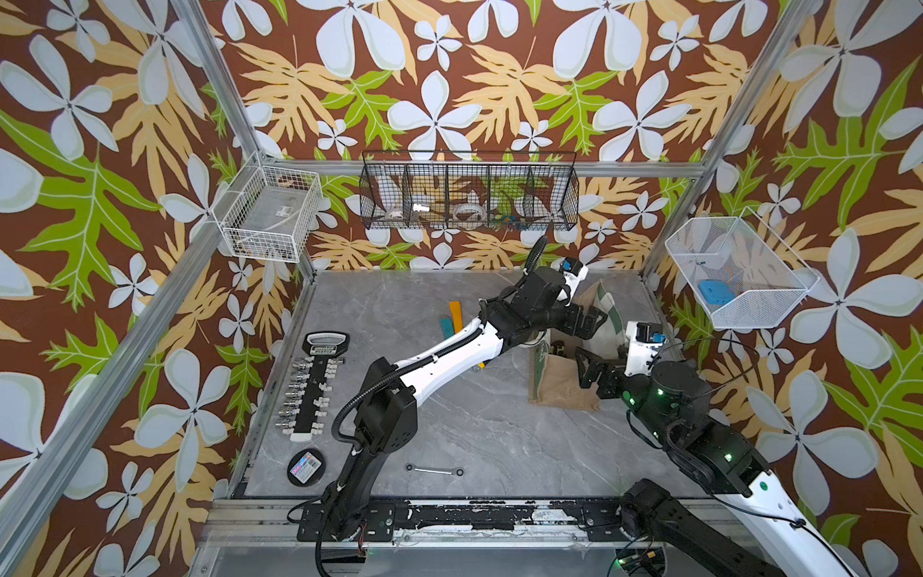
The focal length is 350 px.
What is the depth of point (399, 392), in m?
0.540
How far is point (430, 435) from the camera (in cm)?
88.1
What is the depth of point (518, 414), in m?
0.915
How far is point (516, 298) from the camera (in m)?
0.636
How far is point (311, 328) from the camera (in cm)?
109.0
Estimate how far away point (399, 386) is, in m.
0.530
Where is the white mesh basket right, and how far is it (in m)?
(742, 274), 0.833 m
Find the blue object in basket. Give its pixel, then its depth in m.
(715, 292), 0.818 m
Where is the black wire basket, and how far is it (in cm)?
(497, 189), 97.9 cm
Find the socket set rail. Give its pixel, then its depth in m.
(298, 417), 0.896 m
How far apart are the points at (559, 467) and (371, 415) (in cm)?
52.0
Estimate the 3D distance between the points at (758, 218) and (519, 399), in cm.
69.1
